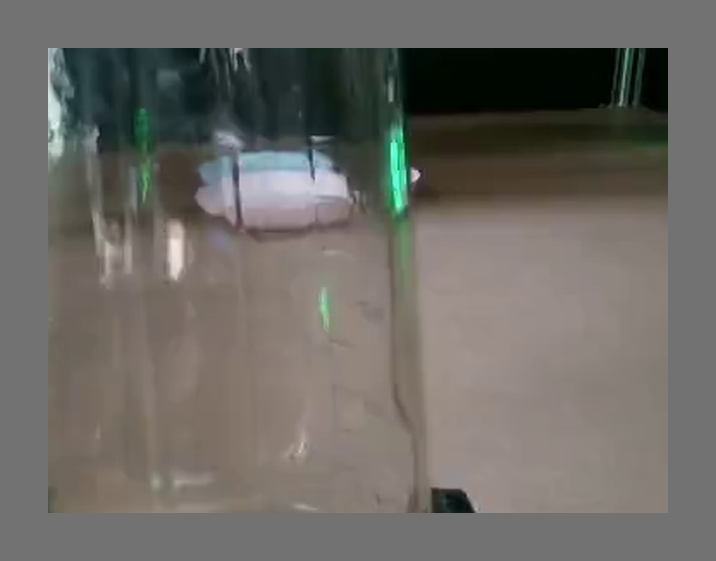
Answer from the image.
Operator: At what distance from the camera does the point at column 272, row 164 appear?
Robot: 19 cm.
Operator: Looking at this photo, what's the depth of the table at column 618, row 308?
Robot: Looks like 33 cm.
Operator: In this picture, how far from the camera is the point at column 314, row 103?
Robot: 20 cm, roughly.
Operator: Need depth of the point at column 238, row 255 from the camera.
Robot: It's roughly 18 cm from the lens.
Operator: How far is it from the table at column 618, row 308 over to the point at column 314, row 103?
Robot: Roughly 20 cm.
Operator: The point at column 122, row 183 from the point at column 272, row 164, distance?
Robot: Looks like 5 cm.
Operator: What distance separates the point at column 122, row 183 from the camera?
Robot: I'd estimate 16 cm.
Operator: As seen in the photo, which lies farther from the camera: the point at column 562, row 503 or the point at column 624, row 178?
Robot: The point at column 624, row 178.
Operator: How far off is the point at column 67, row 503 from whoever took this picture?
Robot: 13 cm from the camera.
